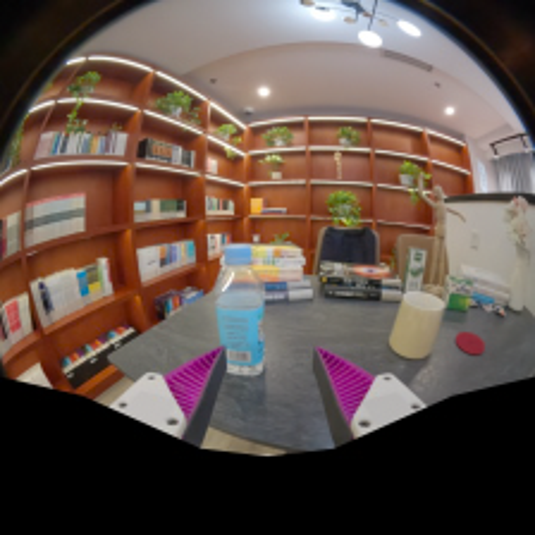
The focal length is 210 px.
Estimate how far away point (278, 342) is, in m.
0.328
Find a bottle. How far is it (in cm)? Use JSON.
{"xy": [240, 299], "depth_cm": 22.7}
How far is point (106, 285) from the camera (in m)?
1.104
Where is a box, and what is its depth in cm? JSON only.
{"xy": [414, 271], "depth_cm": 46.7}
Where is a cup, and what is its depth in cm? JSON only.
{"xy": [416, 326], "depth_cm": 23.0}
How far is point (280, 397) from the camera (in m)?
0.211
